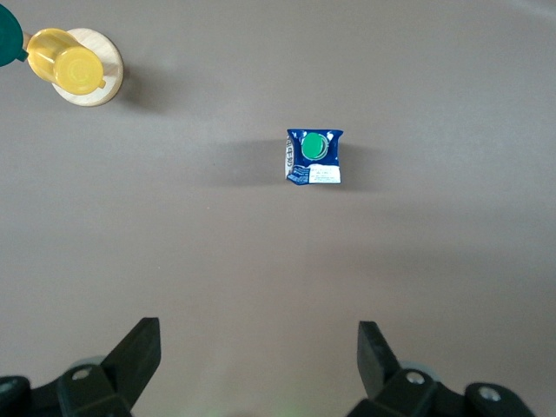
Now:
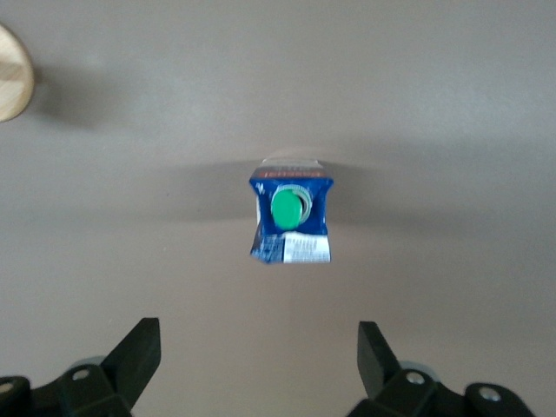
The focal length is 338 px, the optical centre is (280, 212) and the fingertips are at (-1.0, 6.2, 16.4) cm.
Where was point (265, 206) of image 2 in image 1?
[297, 147]
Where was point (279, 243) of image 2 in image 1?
[306, 171]
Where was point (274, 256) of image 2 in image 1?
[302, 179]
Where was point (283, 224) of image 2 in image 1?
[309, 156]
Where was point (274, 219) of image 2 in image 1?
[303, 154]
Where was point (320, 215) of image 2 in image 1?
[333, 154]
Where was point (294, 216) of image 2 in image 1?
[317, 150]
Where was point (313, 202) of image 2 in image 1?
[329, 146]
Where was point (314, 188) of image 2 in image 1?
[329, 136]
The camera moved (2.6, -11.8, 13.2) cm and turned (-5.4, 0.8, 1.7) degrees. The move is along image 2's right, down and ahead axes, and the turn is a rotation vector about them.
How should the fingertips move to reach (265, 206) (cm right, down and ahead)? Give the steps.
Same point in image 1: (297, 147)
Lens distortion: small
Without the rotation = (297, 147) rotated by (5.4, -0.8, -1.7) degrees = (290, 113)
Shift in y = 113 − 206 = -93 px
Pixels from centre = 113 − 212 = -99 px
Depth = (focal length × move down − pixels from centre × move ahead) ÷ shift = (338 × (-11.8) − (-99) × 13.2) ÷ (-93) = (-3988.4 − (-1306.8)) ÷ (-93) = -2681.6 ÷ (-93) = 28.8 cm
Right of the camera = (x − centre x) × depth ÷ focal length = (265 − 280) × 28.8 ÷ 338 = -1.3 cm
Down from the camera = (y − centre y) × depth ÷ focal length = (206 − 212) × 28.8 ÷ 338 = -0.5 cm
Offset = (right, down, depth) − fingertips = (-1.3, -0.5, 28.8) − (-1.0, 6.2, 16.4) = (-0.3, -6.7, 12.4) cm
Between the fingers? no
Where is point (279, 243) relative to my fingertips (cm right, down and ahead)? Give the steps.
Same point in image 1: (306, 171)
Lens distortion: small
Without the rotation = (306, 171) rotated by (5.4, -0.8, -1.7) degrees = (300, 138)
Shift in y = 138 − 243 = -105 px
Pixels from centre = 138 − 212 = -74 px
Depth = (focal length × move down − pixels from centre × move ahead) ÷ shift = (338 × (-11.8) − (-74) × 13.2) ÷ (-105) = (-3988.4 − (-976.8)) ÷ (-105) = -3011.6 ÷ (-105) = 28.7 cm
Right of the camera = (x − centre x) × depth ÷ focal length = (279 − 280) × 28.7 ÷ 338 = -0.1 cm
Down from the camera = (y − centre y) × depth ÷ focal length = (243 − 212) × 28.7 ÷ 338 = 2.6 cm
Offset = (right, down, depth) − fingertips = (-0.1, 2.6, 28.7) − (-1.0, 6.2, 16.4) = (0.9, -3.6, 12.3) cm
Between the fingers? no
